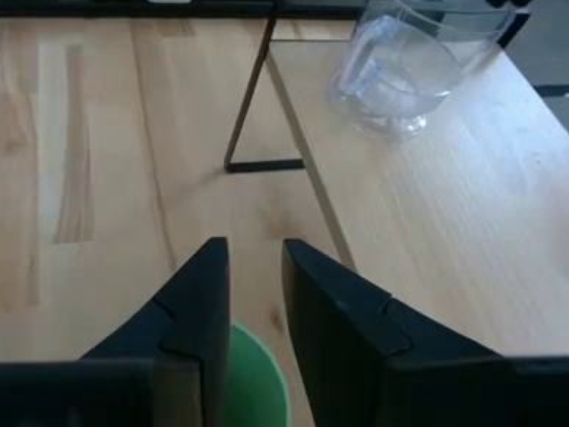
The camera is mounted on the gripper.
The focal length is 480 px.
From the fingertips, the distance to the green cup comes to 15.2 cm.
